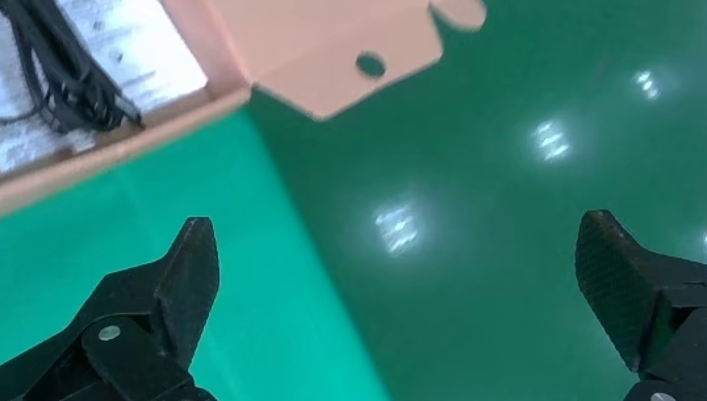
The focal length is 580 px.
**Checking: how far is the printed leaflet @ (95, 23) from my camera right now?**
38.0 cm.

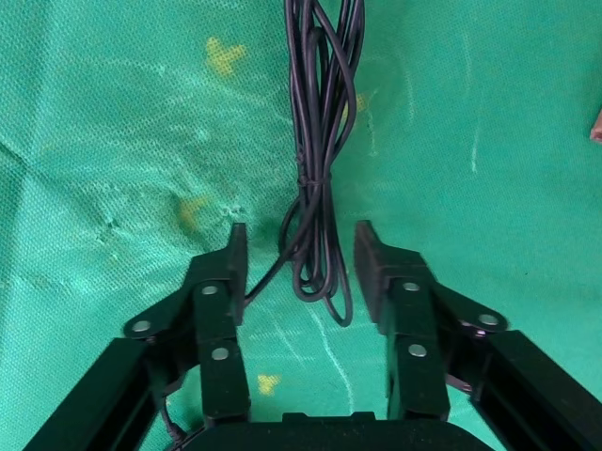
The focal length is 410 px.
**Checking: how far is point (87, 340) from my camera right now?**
16.4 cm.

